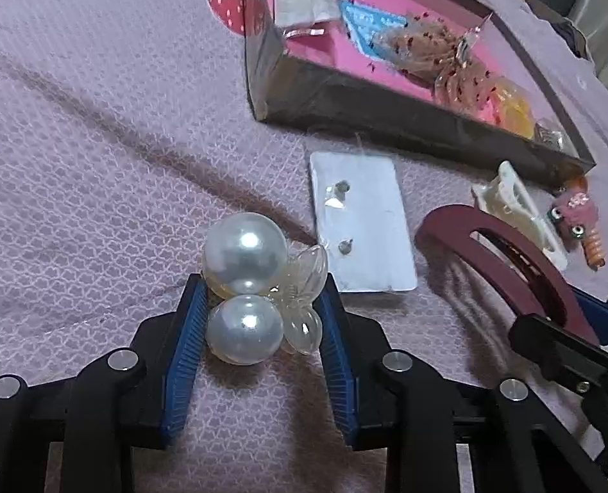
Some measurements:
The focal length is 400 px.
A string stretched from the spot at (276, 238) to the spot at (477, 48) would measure 37.4 cm.
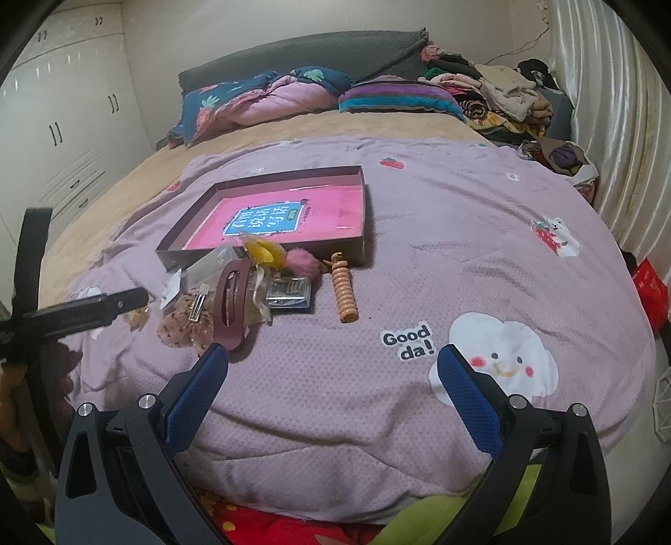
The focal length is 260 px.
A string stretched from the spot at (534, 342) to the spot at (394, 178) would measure 37.5 cm.
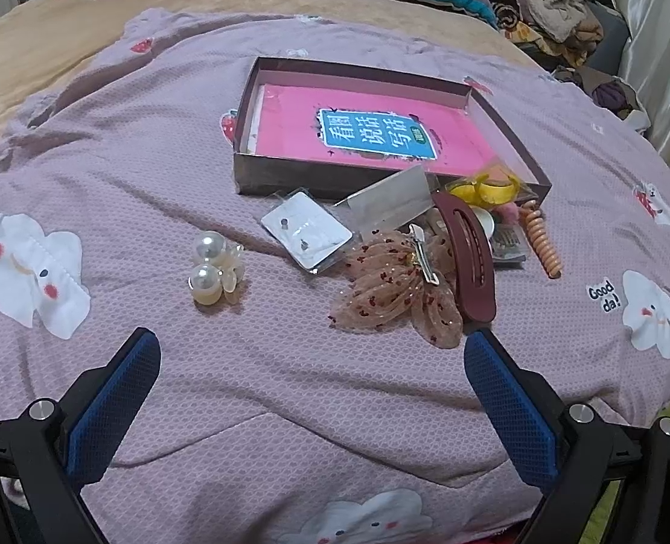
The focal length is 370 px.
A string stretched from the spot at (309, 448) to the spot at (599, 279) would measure 31.4 cm.
